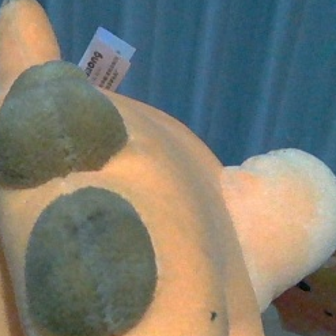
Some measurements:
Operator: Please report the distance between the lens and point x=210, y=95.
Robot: about 45.2 in
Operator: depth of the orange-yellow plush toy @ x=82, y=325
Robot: about 2.5 in
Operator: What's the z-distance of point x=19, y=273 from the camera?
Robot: about 2.7 in
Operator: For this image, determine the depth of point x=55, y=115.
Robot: about 2.9 in
